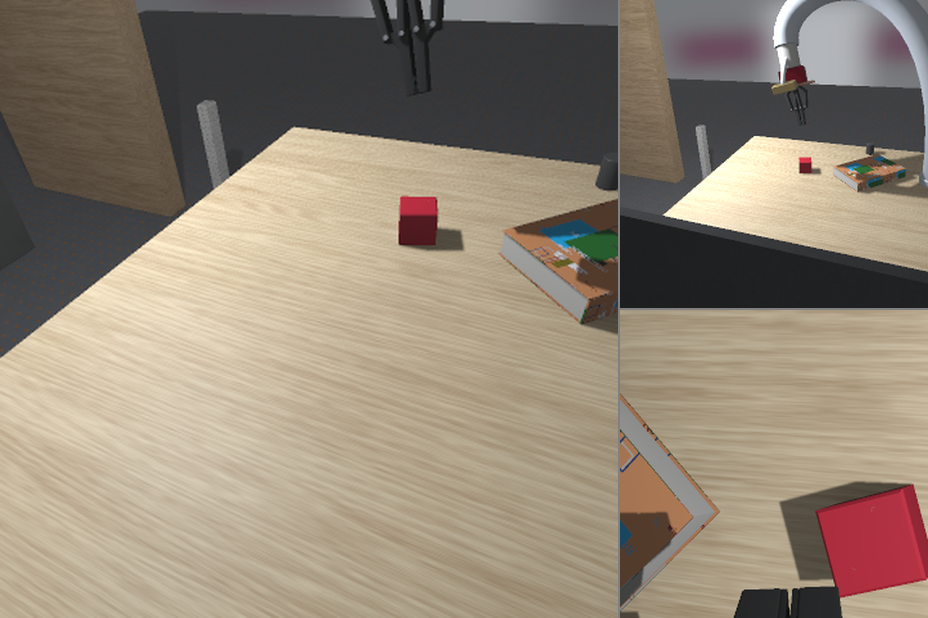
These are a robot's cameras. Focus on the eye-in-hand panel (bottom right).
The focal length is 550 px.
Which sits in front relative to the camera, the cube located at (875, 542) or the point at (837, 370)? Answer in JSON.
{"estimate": "cube located at (875, 542)"}

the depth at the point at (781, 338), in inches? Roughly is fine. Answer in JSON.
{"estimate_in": 11}

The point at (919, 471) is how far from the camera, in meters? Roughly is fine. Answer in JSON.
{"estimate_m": 0.26}

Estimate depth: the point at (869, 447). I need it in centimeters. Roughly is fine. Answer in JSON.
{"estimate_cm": 27}

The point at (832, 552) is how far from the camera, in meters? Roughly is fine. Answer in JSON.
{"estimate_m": 0.24}

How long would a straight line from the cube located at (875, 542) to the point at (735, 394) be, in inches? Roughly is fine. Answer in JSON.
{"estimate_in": 5}

